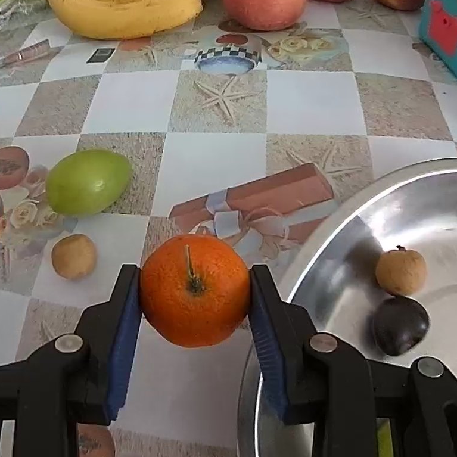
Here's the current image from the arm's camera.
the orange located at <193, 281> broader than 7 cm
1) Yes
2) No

2) No

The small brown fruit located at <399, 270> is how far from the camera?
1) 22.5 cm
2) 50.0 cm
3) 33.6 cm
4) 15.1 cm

4) 15.1 cm

